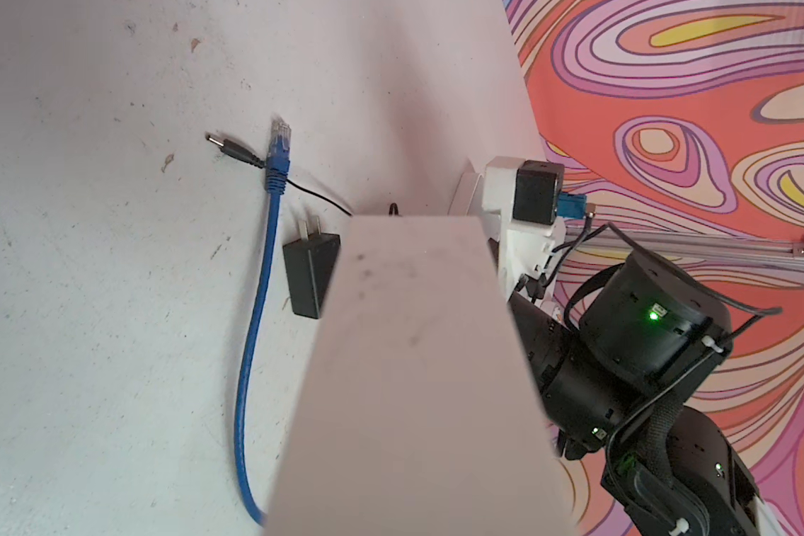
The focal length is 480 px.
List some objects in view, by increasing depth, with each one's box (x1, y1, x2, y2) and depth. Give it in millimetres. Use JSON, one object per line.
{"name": "blue ethernet cable", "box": [206, 120, 291, 525], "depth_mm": 317}
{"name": "black power adapter", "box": [283, 231, 340, 319], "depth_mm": 323}

